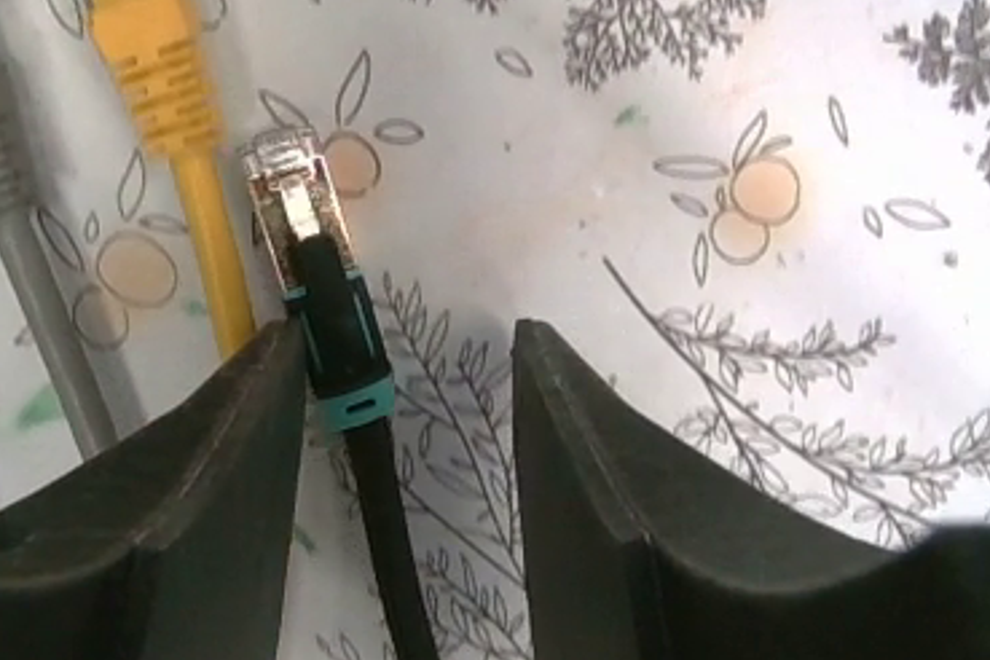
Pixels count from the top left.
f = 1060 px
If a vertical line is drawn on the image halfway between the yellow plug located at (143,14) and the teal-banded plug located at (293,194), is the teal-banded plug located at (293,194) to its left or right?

Right

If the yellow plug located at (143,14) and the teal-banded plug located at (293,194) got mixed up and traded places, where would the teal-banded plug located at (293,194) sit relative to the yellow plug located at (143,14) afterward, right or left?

Left

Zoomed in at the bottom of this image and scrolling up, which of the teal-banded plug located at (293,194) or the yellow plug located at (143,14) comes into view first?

The teal-banded plug

